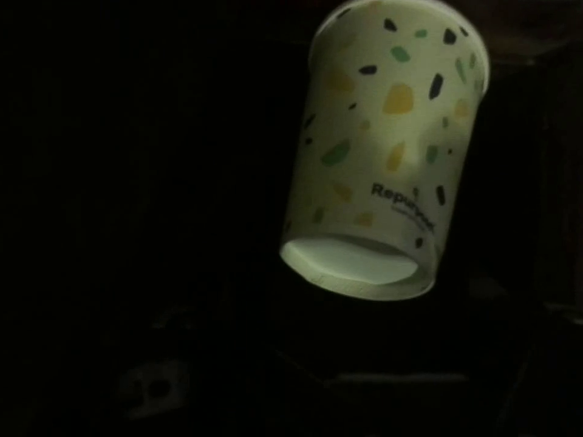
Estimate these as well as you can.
<question>how far past the spot at pixel (563, 74) is the spot at pixel (227, 19), depth-wise</question>
<answer>around 30 mm</answer>
<question>is the camera less than 100 mm away from the spot at pixel (38, 125)</question>
<answer>nope</answer>
<question>How far is the spot at pixel (568, 108) from me, looking through this camera?</question>
<answer>around 185 mm</answer>
<question>What's the distance from my viewpoint to the spot at pixel (554, 106)?</question>
<answer>around 189 mm</answer>
<question>What's the z-distance of the spot at pixel (507, 34) from the camera?</question>
<answer>around 201 mm</answer>
